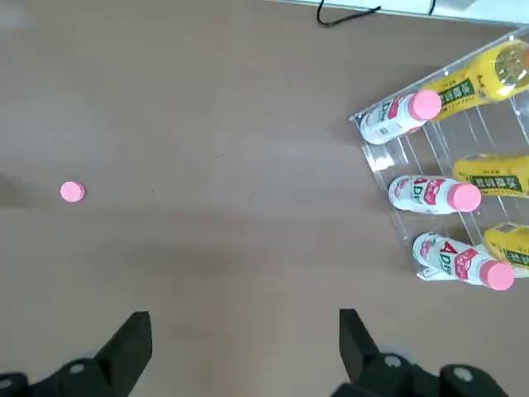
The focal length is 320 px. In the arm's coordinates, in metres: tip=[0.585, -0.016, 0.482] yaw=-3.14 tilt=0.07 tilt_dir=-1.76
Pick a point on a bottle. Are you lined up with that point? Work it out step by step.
Bottle: pixel (399, 115)
Going straight down, the gripper lands at: (258, 217)
Error right in the picture ≈ 0.208 m
Error up in the picture ≈ 0.163 m
Picture right, in the arm's axes = (cos(yaw), sin(yaw)) = (cos(-3.14), sin(-3.14)) = (-1.000, -0.002)
Picture up, in the arm's axes = (-sin(yaw), cos(yaw)) = (0.002, -1.000)
Move = error right · picture right + error up · picture up = 0.208 · (-1.000, -0.002) + 0.163 · (0.002, -1.000) = (-0.208, -0.163) m
Goal = tip + move = (0.585, -0.016) + (-0.208, -0.163) = (0.377, -0.179) m
Length of the move = √((-0.208)² + (-0.163)²) = 0.264 m
Lined up (within 0.02 m)? 0.264 ≥ 0.02, so no
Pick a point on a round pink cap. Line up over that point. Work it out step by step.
Round pink cap: pixel (425, 103)
Going straight down, the gripper lands at: (258, 217)
Error right in the picture ≈ 0.227 m
Error up in the picture ≈ 0.171 m
Picture right, in the arm's axes = (cos(yaw), sin(yaw)) = (cos(-3.14), sin(-3.14)) = (-1.000, -0.002)
Picture up, in the arm's axes = (-sin(yaw), cos(yaw)) = (0.002, -1.000)
Move = error right · picture right + error up · picture up = 0.227 · (-1.000, -0.002) + 0.171 · (0.002, -1.000) = (-0.227, -0.171) m
Goal = tip + move = (0.585, -0.016) + (-0.227, -0.171) = (0.358, -0.187) m
Length of the move = √((-0.227)² + (-0.171)²) = 0.284 m
Lined up before the move (within 0.02 m)? 0.284 ≥ 0.02, so no
